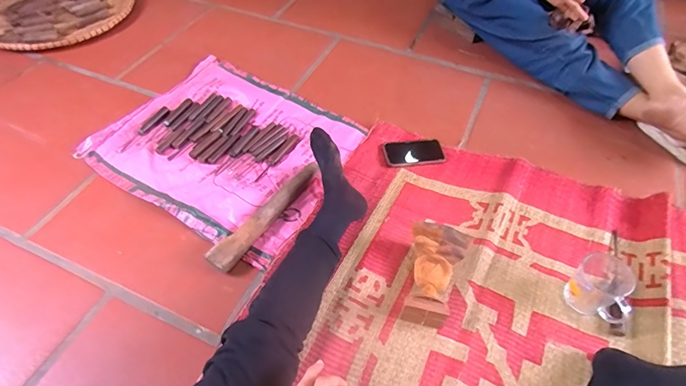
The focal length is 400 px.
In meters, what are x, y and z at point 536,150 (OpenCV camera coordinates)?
(0.487, -0.107, 1.007)

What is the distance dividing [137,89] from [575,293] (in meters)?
1.209

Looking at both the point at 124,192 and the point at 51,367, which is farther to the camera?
the point at 124,192

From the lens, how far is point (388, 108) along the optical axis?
3.688ft

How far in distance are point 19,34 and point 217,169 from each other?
0.909 meters

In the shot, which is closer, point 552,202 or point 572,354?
point 572,354

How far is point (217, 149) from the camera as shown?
1.005m

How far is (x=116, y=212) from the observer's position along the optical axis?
887mm

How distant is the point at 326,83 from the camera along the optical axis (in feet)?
3.878

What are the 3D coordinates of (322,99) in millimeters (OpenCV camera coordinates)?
(-58, -267, 1146)

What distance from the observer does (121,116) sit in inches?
42.02

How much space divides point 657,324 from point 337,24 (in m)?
1.274

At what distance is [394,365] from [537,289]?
0.324 meters

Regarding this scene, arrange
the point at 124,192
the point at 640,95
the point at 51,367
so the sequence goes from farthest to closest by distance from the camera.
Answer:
the point at 640,95 > the point at 124,192 > the point at 51,367

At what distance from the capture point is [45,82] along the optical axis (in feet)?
3.839

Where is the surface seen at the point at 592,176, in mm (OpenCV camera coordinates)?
(593, -39, 954)

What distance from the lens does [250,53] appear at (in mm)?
1355

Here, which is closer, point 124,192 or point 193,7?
point 124,192

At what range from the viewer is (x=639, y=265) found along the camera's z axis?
815 millimetres

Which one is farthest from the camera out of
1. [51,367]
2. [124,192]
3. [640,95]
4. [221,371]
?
[640,95]

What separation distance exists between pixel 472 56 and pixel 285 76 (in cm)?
61.4

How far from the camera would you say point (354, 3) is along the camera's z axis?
4.912 feet

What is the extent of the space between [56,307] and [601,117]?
134.1 cm
